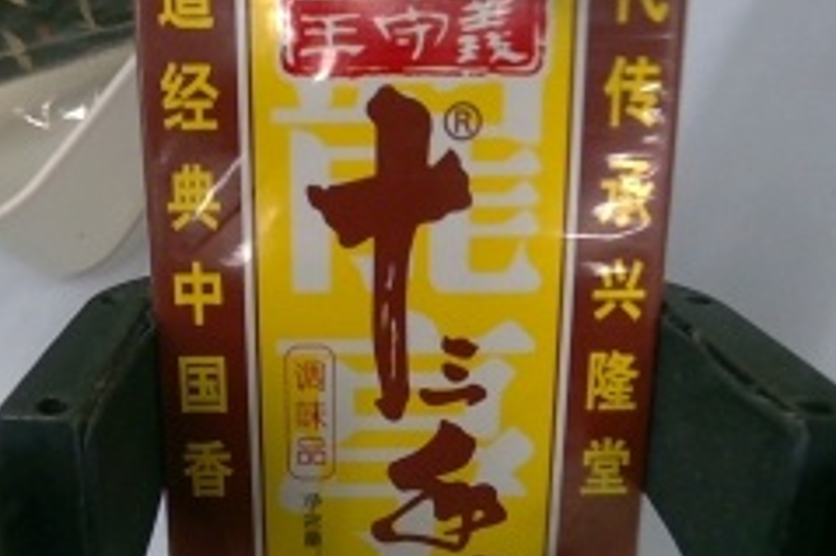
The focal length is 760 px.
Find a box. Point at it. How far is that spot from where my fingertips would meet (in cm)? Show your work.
Where the fingertips would meet: pixel (383, 337), depth ≈ 11.4 cm
Box: pixel (407, 117), depth ≈ 7.7 cm
Forward = object depth - fingertip depth = 7.7 - 11.4 = -3.7 cm
Right of the fingertips ≈ -0.1 cm
Down from the fingertips ≈ -2.5 cm
Distance = √(forward² + right² + down²) = √((-3.7)² + (-0.1)² + (-2.5)²) = 4.5 cm
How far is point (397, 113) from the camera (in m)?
0.08
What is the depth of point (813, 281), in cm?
18.1
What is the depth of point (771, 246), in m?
0.19
